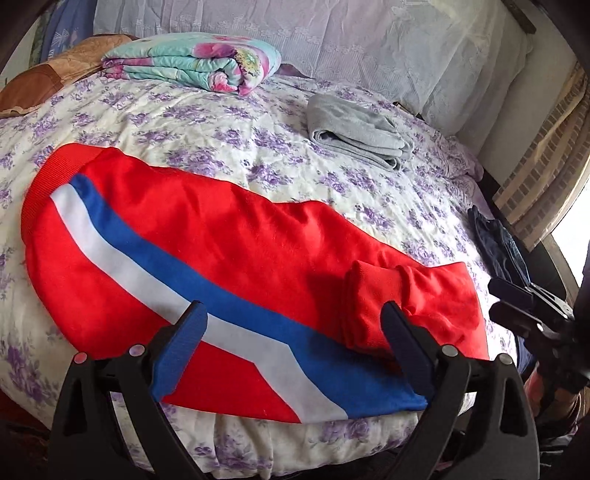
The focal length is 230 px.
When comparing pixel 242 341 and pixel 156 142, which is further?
pixel 156 142

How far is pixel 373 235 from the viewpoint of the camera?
26.8 centimetres

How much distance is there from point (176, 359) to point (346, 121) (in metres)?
0.446

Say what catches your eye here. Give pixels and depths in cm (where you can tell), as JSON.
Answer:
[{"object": "folded floral quilt", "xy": [192, 62], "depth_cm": 34.1}, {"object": "dark blue garment", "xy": [497, 243]}, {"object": "brown pillow", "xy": [37, 81]}, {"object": "bed cover", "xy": [184, 122], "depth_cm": 26.2}]

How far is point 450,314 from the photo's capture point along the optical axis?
0.571 ft

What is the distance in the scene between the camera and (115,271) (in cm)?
9.8

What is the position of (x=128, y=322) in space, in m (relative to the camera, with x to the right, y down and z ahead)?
(-0.087, 0.042, 0.092)

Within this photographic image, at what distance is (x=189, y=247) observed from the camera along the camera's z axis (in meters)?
0.136

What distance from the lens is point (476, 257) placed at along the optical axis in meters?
0.388

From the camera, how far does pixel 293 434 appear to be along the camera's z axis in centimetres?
10.7

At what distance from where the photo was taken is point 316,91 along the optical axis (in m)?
0.629

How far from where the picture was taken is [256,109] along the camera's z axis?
0.376 meters

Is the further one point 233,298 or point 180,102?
point 180,102

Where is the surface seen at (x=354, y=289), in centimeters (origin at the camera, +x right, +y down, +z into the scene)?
(4.6, 3.5, 16.4)

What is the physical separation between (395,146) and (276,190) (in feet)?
1.051

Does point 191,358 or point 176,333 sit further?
point 191,358

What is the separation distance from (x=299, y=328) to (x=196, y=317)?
0.247 ft

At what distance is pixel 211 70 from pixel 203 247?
44.2 centimetres
